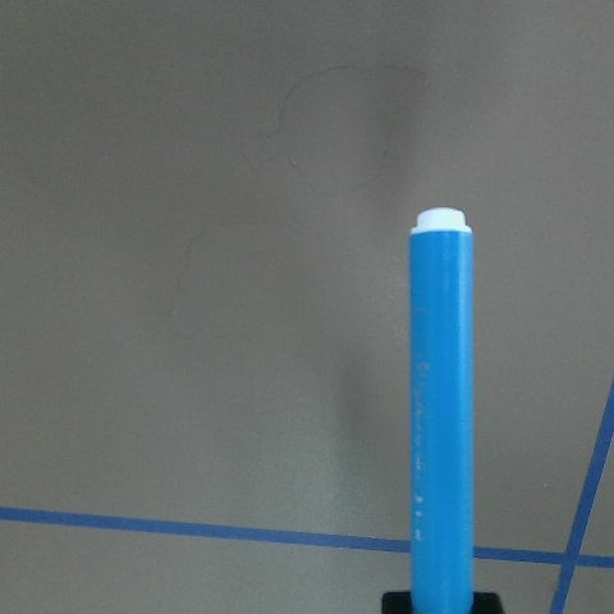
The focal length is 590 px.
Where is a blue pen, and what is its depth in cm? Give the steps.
Position in the image: (441, 243)
Edges: (411, 411), (472, 411)
Span in the image = 472 - 411 = 61 px
Real span ~ 1.4 cm
Distance from the camera = focal length * real span / span in the image = 590 * 1.4 / 61 = 13.5 cm
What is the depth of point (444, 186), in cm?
34.1
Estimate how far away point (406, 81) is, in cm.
32.3
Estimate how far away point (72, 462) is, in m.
0.383
